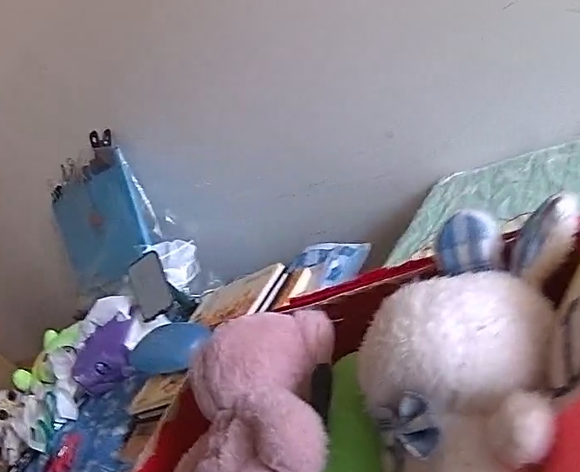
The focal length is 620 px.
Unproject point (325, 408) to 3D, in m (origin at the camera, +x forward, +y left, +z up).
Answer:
(0.244, -0.013, -0.069)

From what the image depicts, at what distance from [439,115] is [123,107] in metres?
0.474

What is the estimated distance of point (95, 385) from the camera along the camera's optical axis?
0.885 metres

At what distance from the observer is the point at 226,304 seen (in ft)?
2.390

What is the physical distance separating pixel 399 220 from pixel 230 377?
558 millimetres

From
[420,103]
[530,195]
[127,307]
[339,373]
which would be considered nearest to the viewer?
[339,373]

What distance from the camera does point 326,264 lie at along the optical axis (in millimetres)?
719

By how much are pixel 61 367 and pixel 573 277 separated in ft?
2.882

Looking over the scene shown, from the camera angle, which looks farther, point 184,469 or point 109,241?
point 109,241

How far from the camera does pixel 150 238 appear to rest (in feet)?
3.003

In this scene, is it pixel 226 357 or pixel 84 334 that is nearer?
pixel 226 357

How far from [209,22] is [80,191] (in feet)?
1.273

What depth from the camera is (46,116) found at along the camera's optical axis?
99.8 cm

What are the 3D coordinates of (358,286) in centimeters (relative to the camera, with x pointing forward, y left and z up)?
(31.3, -3.5, -2.5)

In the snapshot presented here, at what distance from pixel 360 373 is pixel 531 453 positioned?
0.268 ft

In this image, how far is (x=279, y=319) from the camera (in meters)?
0.277

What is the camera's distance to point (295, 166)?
81.7 cm

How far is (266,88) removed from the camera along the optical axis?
0.769 meters

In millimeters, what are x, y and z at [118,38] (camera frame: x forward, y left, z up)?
(829, 249, 282)

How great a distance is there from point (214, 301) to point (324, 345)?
514 mm

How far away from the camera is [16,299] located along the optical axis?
144.2 centimetres

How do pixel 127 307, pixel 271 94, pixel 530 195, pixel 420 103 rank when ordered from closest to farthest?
pixel 530 195
pixel 420 103
pixel 271 94
pixel 127 307

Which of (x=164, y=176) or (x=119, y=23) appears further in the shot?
(x=164, y=176)
